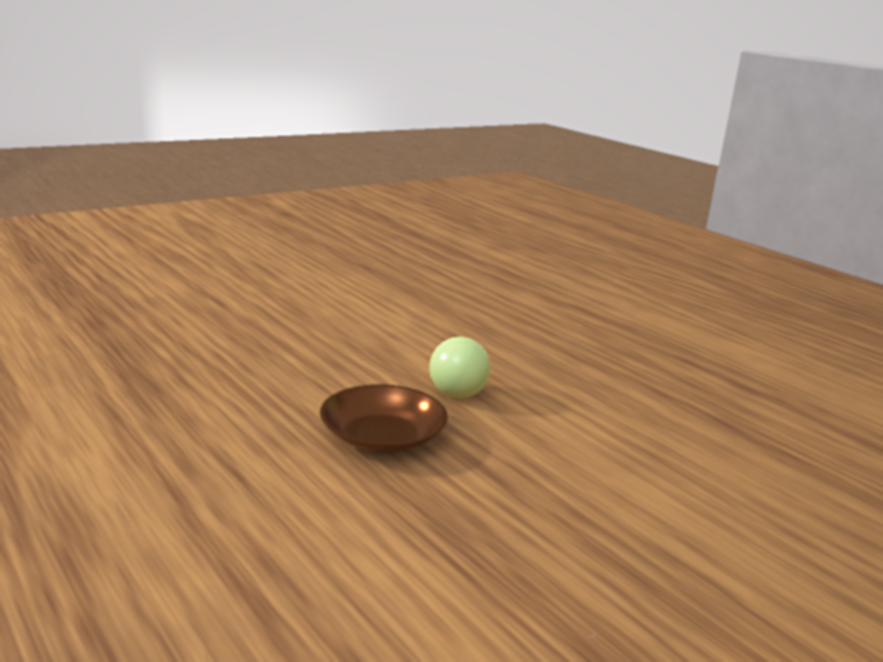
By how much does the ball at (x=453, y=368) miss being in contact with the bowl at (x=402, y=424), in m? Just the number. 0.023
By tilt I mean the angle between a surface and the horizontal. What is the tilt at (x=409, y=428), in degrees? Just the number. 2
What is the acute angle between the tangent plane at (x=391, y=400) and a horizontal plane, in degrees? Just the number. 44
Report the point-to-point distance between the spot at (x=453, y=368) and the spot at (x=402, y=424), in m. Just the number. 0.059
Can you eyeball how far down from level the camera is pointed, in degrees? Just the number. 22
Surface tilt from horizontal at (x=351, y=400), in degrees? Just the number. 49
